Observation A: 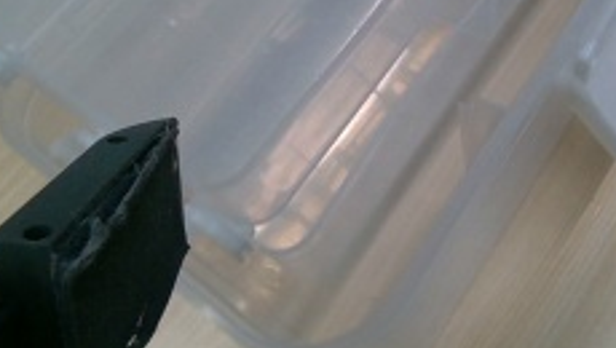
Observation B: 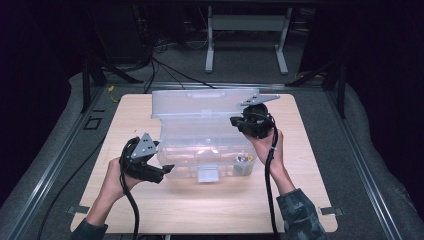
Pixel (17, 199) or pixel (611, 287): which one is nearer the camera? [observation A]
pixel (611, 287)
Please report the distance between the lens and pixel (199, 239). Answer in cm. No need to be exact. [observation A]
30
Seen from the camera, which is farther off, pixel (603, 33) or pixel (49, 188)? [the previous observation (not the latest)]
pixel (603, 33)
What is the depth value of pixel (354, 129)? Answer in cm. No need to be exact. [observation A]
31
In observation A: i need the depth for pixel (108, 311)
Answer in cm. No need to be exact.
8
